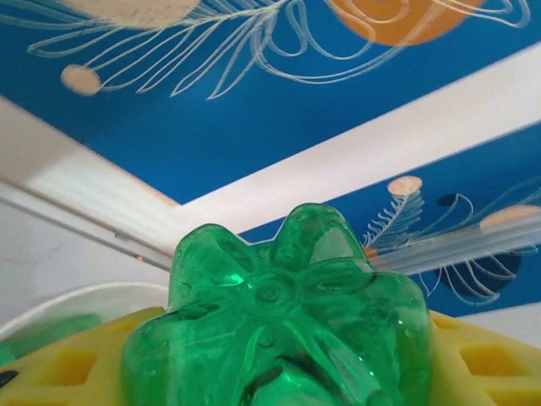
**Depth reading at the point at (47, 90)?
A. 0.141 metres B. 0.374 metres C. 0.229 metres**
B

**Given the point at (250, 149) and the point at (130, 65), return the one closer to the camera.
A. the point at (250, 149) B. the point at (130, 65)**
B

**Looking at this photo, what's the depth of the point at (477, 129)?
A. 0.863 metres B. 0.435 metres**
B

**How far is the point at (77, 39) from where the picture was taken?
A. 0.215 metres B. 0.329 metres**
B

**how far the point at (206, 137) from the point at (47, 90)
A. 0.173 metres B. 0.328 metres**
A

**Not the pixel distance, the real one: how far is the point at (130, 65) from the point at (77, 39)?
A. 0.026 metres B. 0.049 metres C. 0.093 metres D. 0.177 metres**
B

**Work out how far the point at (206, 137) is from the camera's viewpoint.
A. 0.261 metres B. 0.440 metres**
B

